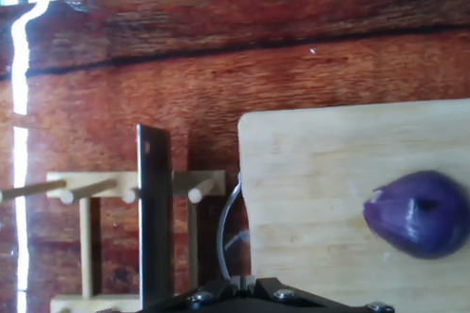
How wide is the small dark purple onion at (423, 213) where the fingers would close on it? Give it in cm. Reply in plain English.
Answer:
Width-wise, the small dark purple onion at (423, 213) comes in at 7.2 cm.
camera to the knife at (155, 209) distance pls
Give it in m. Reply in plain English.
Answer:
The knife at (155, 209) is at a depth of 0.320 m.
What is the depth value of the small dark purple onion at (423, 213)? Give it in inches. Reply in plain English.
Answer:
The distance from the camera to the small dark purple onion at (423, 213) is 13.4 in.
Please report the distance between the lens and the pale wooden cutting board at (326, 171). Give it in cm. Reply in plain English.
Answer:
In camera coordinates, the pale wooden cutting board at (326, 171) has a depth of 37.0 cm.
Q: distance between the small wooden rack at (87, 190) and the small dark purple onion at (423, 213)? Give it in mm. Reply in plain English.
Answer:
Going straight from the small wooden rack at (87, 190) to the small dark purple onion at (423, 213) covers 257 mm.
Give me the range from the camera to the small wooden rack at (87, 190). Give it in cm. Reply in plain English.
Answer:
From the viewpoint of this photo, the small wooden rack at (87, 190) is 30.9 cm away.
